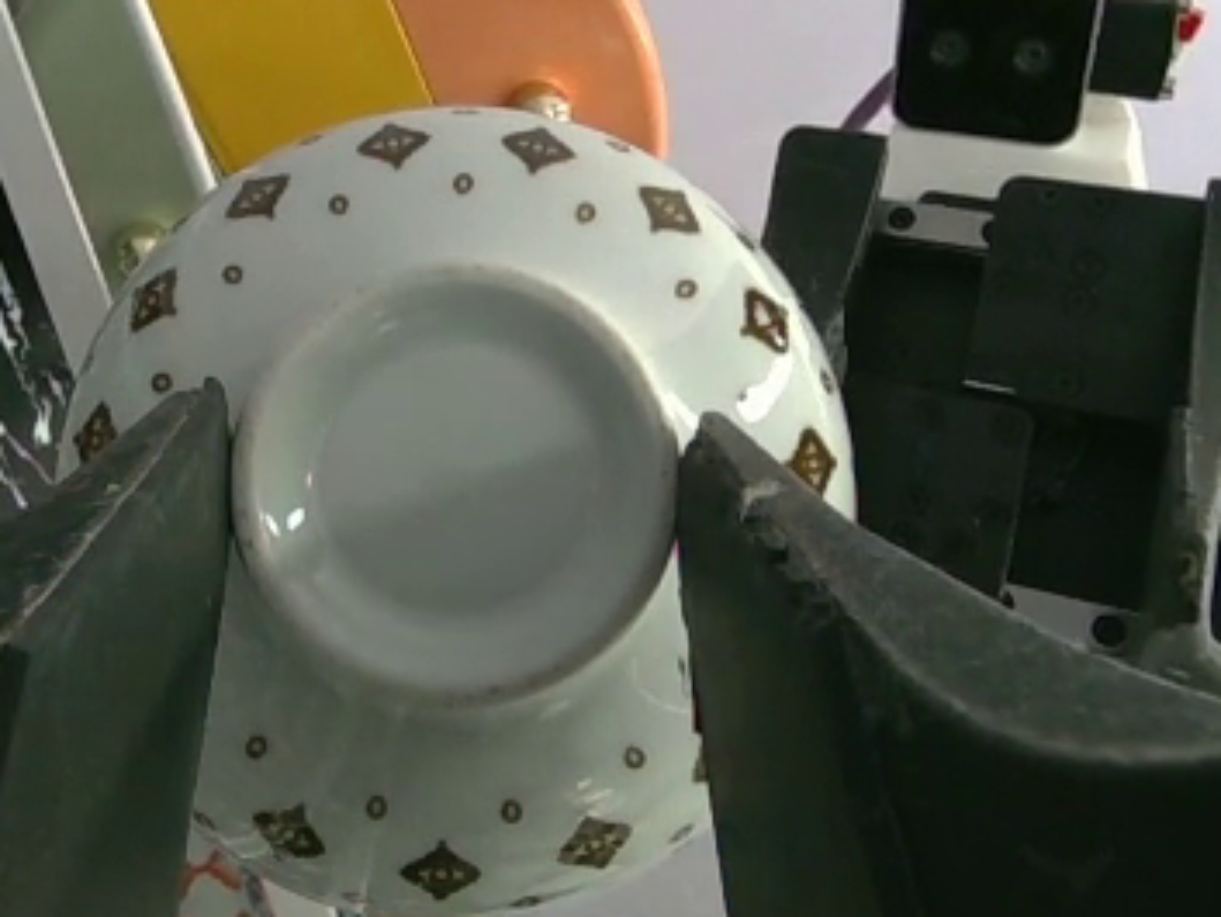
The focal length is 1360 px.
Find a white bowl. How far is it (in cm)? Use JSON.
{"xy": [468, 323], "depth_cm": 14.9}
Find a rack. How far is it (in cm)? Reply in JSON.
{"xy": [22, 153], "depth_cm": 30.3}
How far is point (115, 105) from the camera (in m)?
0.46
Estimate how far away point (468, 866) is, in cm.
15.7
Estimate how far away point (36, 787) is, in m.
0.08
